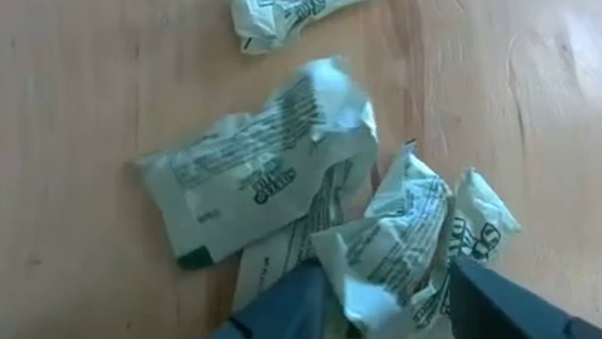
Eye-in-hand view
1. is pixel (448, 268) nearer to camera compared to pixel (444, 168)
(a) No
(b) Yes
(b)
2. Tell me how far it is between pixel (393, 309) and pixel (599, 133).
(a) 8.3 in
(b) 4.2 in
(b)
3. Say how much deeper pixel (599, 133) sits than pixel (393, 309).
(a) 3.6 in
(b) 2.0 in
(c) 1.2 in
(b)
4. What's the depth of pixel (6, 260) in this frame?
(a) 6.5 in
(b) 3.9 in
(c) 10.8 in
(d) 18.0 in
(b)
5. Estimate depth: pixel (493, 81).
(a) 0.6 in
(b) 6.0 in
(c) 1.3 in
(d) 2.8 in
(b)
6. What's the camera depth reading for pixel (504, 159)?
(a) 4.1 in
(b) 5.7 in
(c) 2.9 in
(b)
